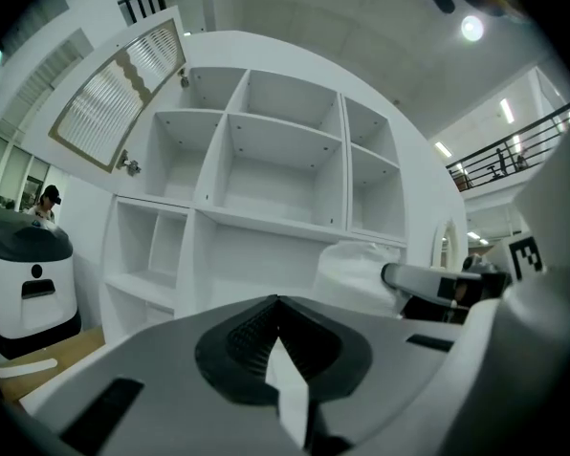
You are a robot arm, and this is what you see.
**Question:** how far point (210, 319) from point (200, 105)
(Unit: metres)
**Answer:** About 0.985 m apart.

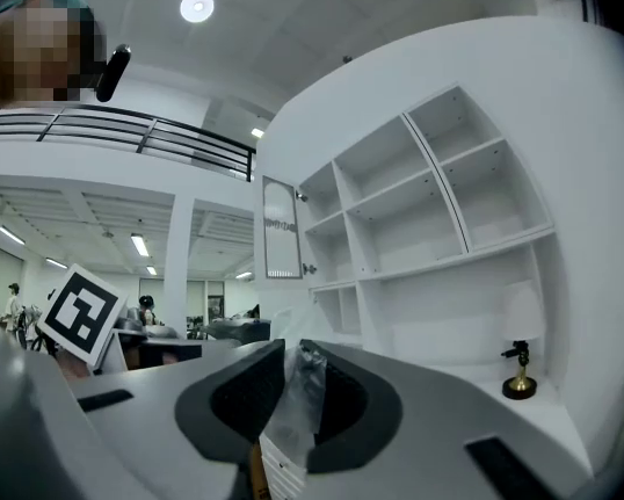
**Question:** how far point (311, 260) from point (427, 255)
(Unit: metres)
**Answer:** About 0.586 m apart.

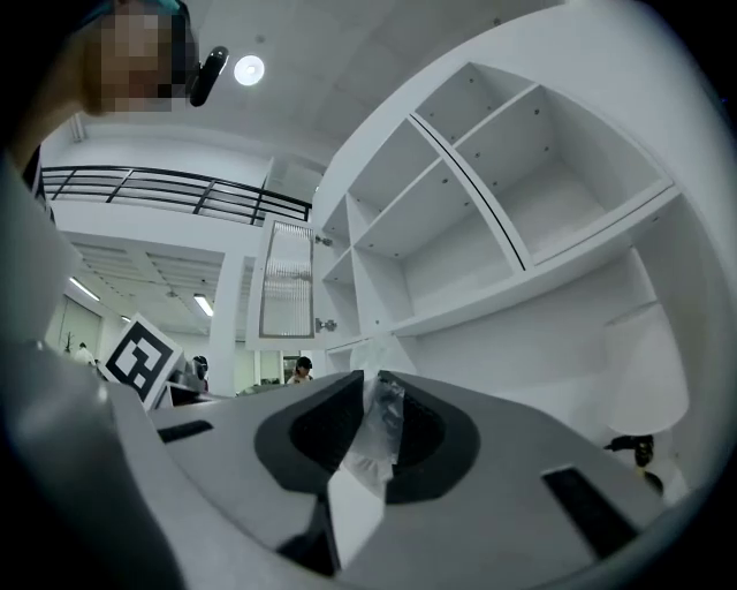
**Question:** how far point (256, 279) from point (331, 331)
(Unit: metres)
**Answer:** About 0.386 m apart.

